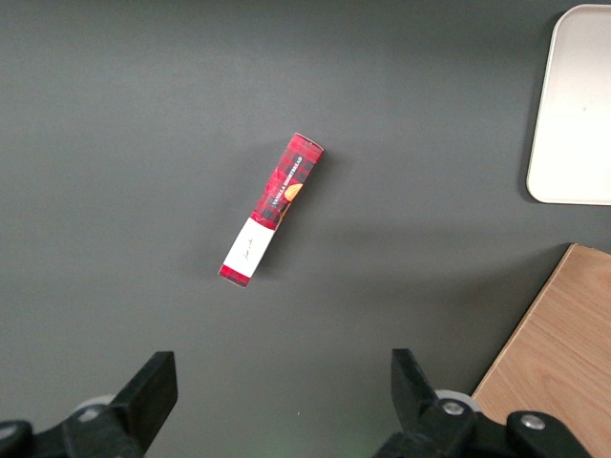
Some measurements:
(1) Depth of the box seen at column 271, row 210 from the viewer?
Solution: Somewhere near 474 mm.
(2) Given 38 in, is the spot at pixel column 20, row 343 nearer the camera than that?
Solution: yes
